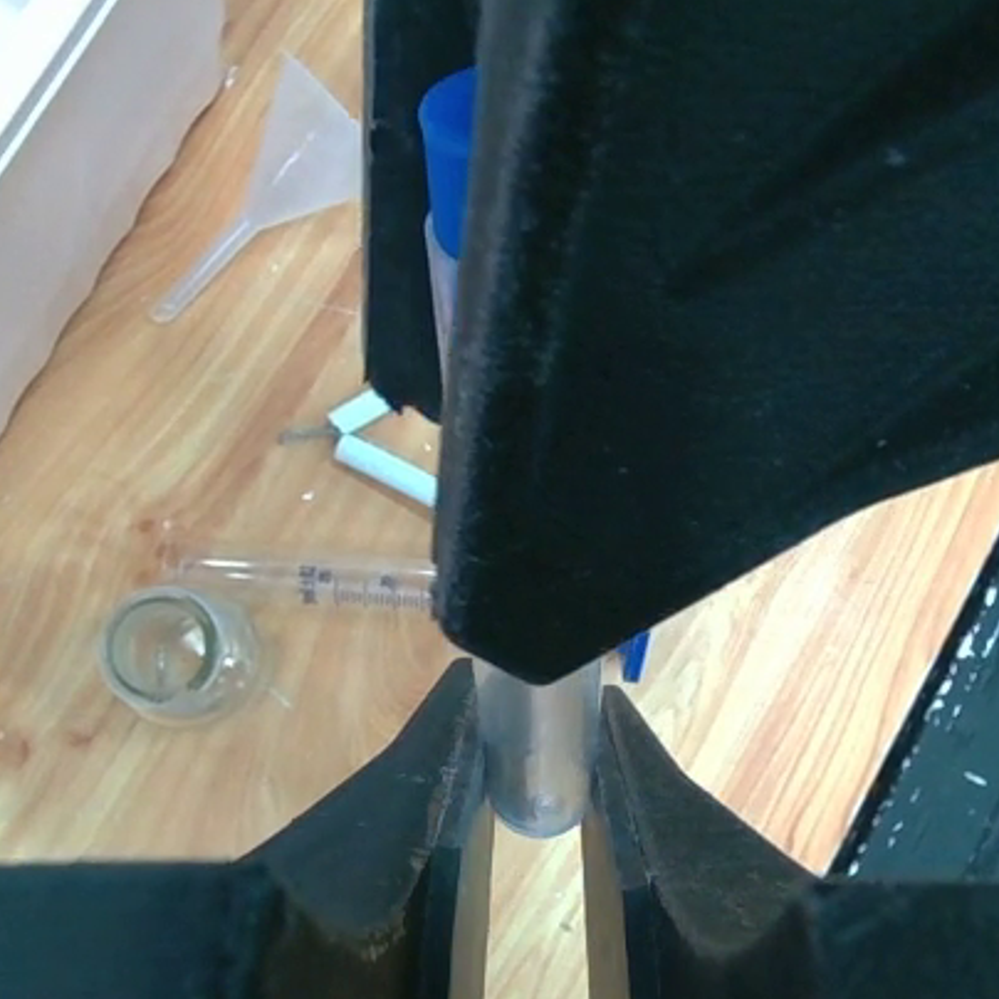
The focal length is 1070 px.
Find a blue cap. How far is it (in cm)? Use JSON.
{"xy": [443, 90], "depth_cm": 7.7}
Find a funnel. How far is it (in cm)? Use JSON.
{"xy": [305, 176], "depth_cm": 39.0}
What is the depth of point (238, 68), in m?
0.413
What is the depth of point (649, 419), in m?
0.061
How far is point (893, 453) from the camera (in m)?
0.067
